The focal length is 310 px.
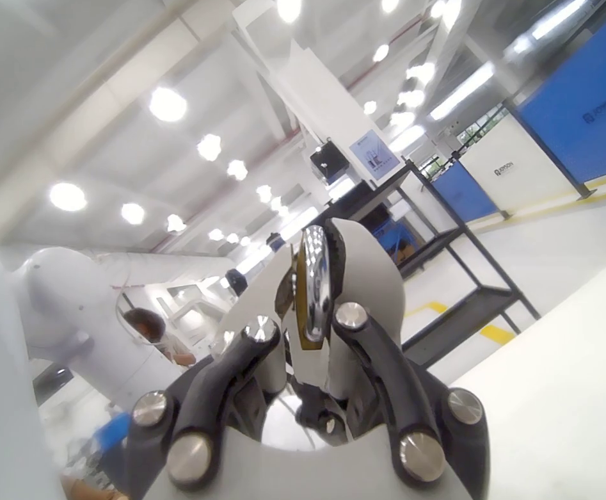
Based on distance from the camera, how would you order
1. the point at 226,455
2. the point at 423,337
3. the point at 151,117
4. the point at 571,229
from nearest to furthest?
the point at 226,455
the point at 423,337
the point at 571,229
the point at 151,117

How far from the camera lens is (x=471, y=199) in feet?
13.205

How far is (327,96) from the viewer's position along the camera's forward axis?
3862mm

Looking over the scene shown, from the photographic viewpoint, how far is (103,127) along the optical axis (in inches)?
147.79

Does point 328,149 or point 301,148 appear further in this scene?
point 301,148

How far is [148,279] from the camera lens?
6.158 m

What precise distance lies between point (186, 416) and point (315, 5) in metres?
5.353

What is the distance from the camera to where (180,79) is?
4064 mm

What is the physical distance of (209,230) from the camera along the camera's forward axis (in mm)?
6991

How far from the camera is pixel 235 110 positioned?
5095 mm

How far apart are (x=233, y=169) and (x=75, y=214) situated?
2.797 m

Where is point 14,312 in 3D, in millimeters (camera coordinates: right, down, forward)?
(-262, 56, 275)

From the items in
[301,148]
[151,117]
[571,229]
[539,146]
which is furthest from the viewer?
[301,148]

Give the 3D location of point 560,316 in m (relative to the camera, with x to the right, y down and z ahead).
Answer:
(0.467, 0.121, 0.522)

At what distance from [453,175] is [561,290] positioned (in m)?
2.605

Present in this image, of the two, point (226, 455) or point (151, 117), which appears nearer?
point (226, 455)

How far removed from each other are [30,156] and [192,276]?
3747 mm

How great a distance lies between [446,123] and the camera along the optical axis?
6.534 m

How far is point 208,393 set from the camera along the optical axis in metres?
0.074

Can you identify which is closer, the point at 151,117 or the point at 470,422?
the point at 470,422

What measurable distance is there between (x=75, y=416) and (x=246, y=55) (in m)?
5.289

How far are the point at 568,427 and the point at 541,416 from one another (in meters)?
0.043

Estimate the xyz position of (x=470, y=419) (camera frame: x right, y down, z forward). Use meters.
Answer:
(0.038, 0.038, 0.067)
